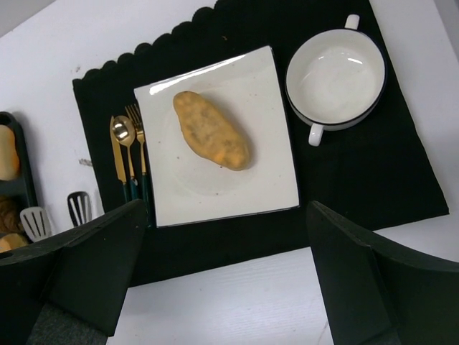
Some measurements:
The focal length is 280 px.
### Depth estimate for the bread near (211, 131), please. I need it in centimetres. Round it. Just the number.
36

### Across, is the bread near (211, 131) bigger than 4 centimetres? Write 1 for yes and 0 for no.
1

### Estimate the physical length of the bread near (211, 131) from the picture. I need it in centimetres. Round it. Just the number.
13

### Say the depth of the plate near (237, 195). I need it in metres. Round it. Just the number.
0.38

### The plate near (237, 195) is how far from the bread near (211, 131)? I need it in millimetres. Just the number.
93

